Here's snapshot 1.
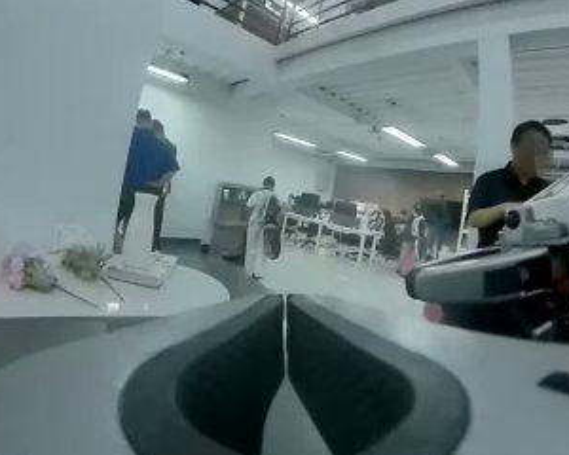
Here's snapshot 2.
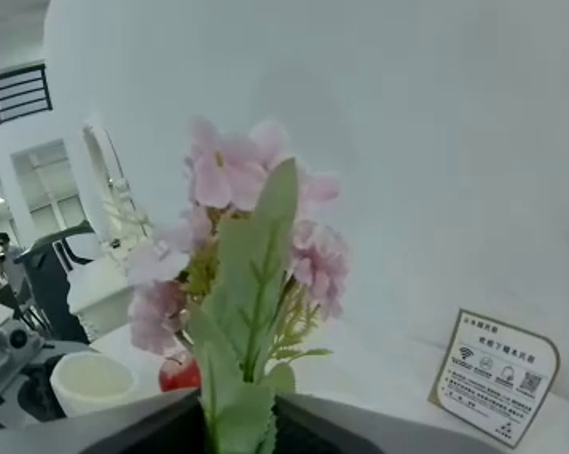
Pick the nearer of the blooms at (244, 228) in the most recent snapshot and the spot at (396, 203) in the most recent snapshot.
the blooms at (244, 228) in the most recent snapshot
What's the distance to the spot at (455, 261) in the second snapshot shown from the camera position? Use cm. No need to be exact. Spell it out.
twenty-nine centimetres
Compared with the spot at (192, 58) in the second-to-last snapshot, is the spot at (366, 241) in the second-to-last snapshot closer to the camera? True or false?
false
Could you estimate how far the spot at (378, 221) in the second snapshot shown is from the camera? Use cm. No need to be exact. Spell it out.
thirty-five centimetres
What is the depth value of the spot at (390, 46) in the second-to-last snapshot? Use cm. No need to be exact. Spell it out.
two hundred five centimetres
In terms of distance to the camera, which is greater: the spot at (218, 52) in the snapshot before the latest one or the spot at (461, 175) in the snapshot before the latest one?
the spot at (461, 175) in the snapshot before the latest one
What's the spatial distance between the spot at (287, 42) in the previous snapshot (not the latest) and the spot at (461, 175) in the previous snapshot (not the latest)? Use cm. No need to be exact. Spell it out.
four hundred three centimetres
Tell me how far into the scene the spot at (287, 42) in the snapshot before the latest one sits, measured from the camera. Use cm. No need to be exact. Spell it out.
two hundred ninety-five centimetres
